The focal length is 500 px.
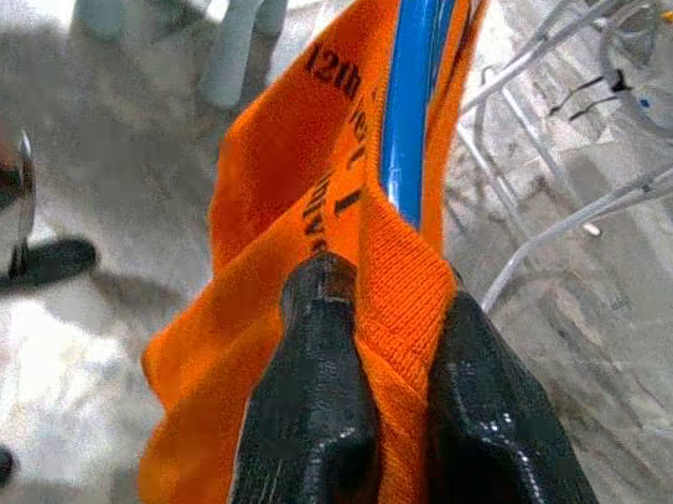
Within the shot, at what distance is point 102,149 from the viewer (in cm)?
91.4

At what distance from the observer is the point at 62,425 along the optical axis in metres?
0.74

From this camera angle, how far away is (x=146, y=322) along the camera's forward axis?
0.84 meters

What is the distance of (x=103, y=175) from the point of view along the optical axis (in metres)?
0.90

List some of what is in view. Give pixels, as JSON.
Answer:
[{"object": "hanger", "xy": [413, 98]}]

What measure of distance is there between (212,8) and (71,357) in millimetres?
790

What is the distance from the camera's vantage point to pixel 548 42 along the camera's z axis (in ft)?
3.18

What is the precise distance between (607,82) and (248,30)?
692 mm

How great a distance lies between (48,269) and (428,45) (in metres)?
0.82

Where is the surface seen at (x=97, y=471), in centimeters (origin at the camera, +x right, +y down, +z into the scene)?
(-35.8, 32.8, 74.6)

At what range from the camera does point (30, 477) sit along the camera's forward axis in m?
0.71

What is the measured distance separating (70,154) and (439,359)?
38.39 inches

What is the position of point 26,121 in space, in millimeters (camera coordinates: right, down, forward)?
(-543, -228, 876)

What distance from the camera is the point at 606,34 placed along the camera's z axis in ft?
3.12

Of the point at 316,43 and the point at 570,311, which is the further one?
the point at 570,311

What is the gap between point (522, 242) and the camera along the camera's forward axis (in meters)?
1.26

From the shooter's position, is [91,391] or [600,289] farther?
[600,289]

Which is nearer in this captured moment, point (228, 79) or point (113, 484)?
point (113, 484)
